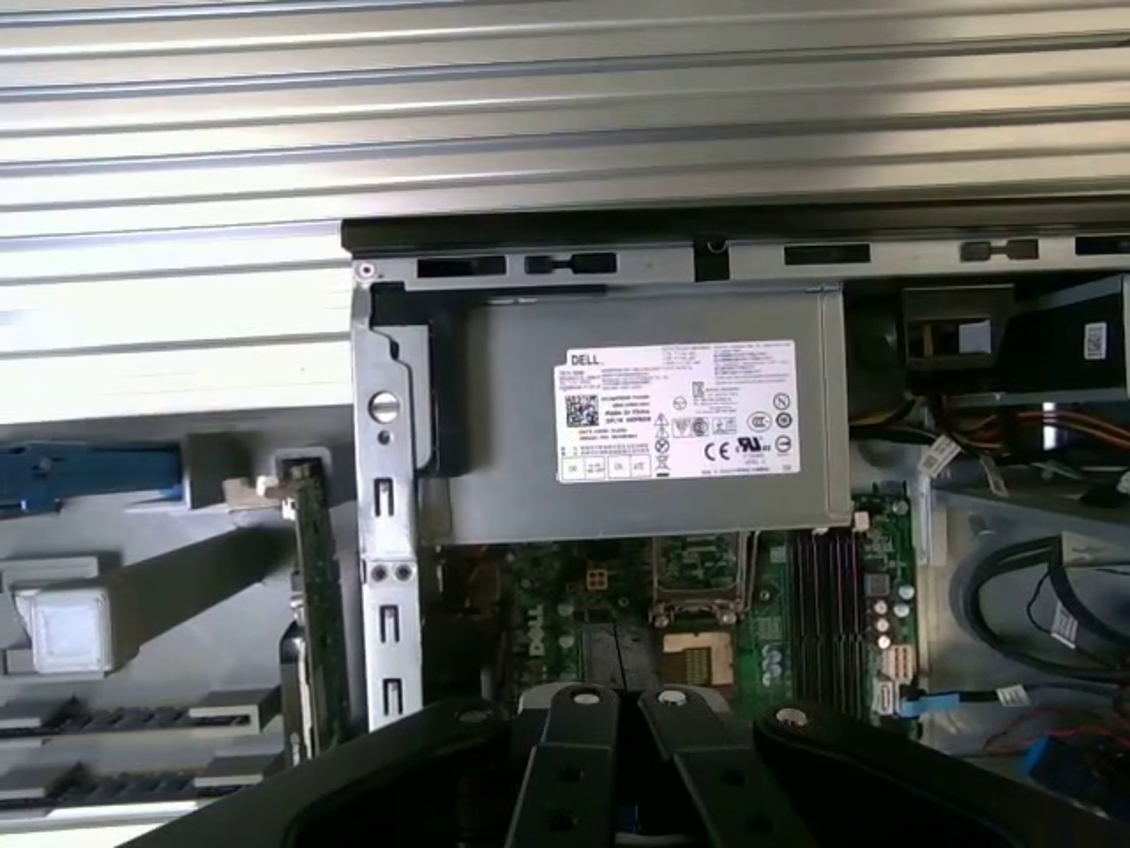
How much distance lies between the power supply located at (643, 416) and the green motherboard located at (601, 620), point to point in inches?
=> Just about 6.9 inches.
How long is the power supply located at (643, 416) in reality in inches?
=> I make the power supply located at (643, 416) about 4.8 inches.
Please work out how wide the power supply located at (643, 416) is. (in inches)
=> 3.0 inches, roughly.
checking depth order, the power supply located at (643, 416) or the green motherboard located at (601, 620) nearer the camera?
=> The power supply, it seems.
